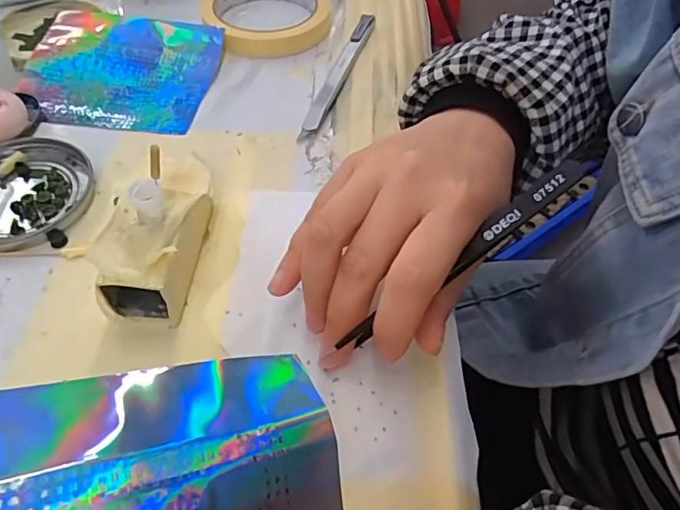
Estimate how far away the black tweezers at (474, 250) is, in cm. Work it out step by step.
Opposite edges: (336, 350), (606, 150)
Real size across the line of sight ≈ 13.8 cm
Size in pixels = √((606 - 336)² + (350 - 150)²) = 336 px
Focal length ≈ 520 px
Depth = focal length · real size / size in pixels = 520 · 13.8 / 336 = 21.4 cm
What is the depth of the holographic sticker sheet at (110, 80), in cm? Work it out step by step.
Opposite edges: (26, 61), (212, 81)
Real size across the line of sight ≈ 12.7 cm
Size in pixels = √((212 - 26)² + (81 - 61)²) = 187 px
Depth = focal length · real size / size in pixels = 520 · 12.7 / 187 = 35.3 cm
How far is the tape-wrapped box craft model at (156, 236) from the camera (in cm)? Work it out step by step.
Opposite edges: (158, 145), (109, 317)
Real size across the line of sight ≈ 8.5 cm
Size in pixels = √((158 - 109)² + (317 - 145)²) = 179 px
Depth = focal length · real size / size in pixels = 520 · 8.5 / 179 = 24.7 cm
